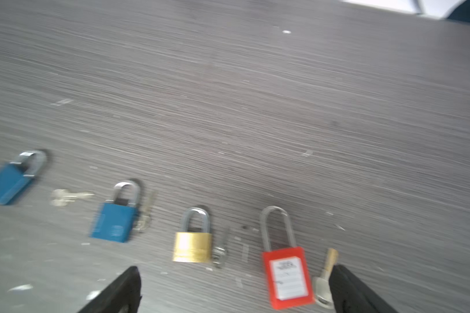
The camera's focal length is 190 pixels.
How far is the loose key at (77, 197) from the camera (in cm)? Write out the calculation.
Actual size ≈ 4.8 cm
Edges: (52, 197), (93, 197)
Size in pixels = 93 - 52 = 41 px
Depth = focal length · actual size / size in pixels = 190 · 4.8 / 41 = 22.2 cm
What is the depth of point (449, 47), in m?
0.324
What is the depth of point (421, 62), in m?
0.311
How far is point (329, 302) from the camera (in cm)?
19.2
